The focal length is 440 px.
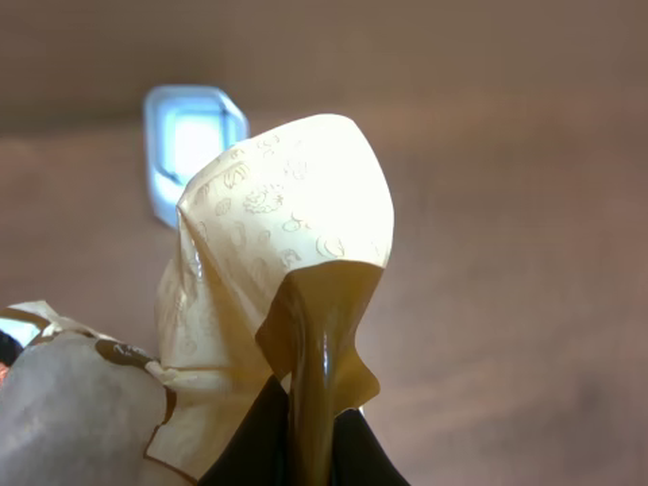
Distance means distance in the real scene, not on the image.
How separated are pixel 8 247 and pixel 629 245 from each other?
780mm

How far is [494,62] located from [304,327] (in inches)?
24.43

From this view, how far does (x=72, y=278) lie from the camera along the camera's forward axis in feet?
1.48

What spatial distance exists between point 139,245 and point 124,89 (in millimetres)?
174

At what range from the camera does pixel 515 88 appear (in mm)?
667

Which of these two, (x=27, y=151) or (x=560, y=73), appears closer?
(x=27, y=151)

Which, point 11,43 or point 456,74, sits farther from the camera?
point 456,74

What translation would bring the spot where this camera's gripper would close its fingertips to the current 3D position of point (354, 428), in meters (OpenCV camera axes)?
(0.009, -0.004, -0.025)

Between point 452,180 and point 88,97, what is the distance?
45.7 centimetres

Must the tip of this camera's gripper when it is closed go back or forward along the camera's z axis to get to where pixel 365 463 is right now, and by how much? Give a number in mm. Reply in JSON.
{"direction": "back", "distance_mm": 35}

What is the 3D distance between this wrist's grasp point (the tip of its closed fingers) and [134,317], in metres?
0.41

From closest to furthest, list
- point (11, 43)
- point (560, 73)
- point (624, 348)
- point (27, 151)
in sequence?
point (11, 43), point (27, 151), point (624, 348), point (560, 73)

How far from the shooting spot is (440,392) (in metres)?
0.50

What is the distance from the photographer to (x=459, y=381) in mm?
509

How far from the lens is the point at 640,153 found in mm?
683

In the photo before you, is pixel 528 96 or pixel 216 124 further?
pixel 528 96

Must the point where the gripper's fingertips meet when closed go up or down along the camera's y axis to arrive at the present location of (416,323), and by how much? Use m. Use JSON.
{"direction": "down", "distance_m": 0.060}

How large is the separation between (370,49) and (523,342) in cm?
39.6

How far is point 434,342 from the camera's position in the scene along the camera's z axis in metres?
0.52

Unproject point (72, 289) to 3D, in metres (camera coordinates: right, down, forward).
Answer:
(-0.265, 0.049, 0.449)

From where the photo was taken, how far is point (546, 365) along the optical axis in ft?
1.77

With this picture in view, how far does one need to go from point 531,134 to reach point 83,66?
1.926 feet

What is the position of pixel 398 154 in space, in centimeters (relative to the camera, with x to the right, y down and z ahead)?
(9.9, -11.7, 58.8)

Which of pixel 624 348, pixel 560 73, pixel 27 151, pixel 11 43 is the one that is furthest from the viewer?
pixel 560 73

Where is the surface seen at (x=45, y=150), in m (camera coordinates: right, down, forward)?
(-0.320, -0.106, 0.488)

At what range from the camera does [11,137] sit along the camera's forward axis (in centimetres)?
48.4

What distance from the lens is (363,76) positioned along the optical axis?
558mm
